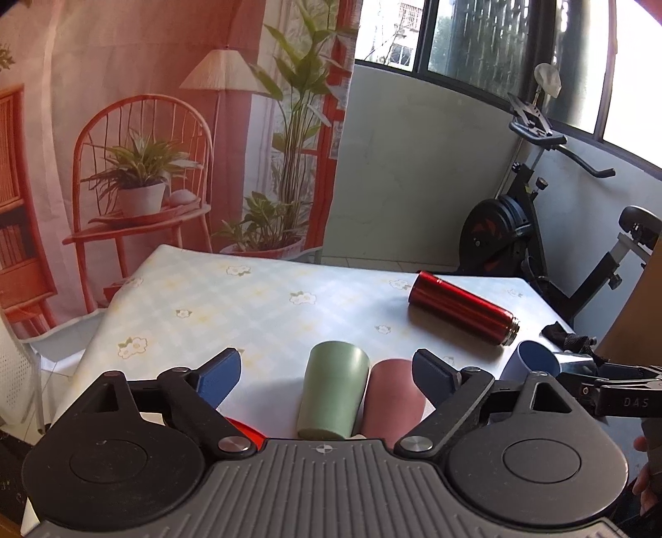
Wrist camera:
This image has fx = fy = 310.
[request] Depth of the point at (521, 113) from the viewer? A rough figure will do.
[reply] ~37 inches
[request] what's the real distance the point at (174, 266) to the point at (466, 58)
A rough figure will do.
[reply] ~68 inches
[request] I'd like the distance from the camera to the point at (409, 38). A rough figure will do.
[reply] ~44 inches
[request] Would the point at (121, 353) be more than 20 inches from the camera in this shot? Yes or no?
[reply] no
[request] depth from camera for the point at (466, 58)
A rough figure will do.
[reply] ~48 inches
[request] Guess how far the point at (174, 266) is from the lens. A rough figure will do.
[reply] ~21 inches
[request] Tell me the distance from the camera to the point at (332, 34). A rough figure will do.
[reply] ~30 inches
